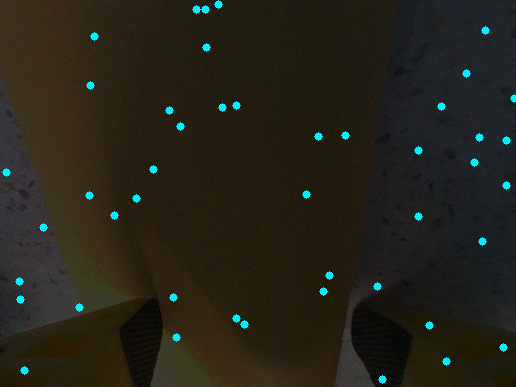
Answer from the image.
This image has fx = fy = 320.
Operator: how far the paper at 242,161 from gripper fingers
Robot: 1.9 inches.
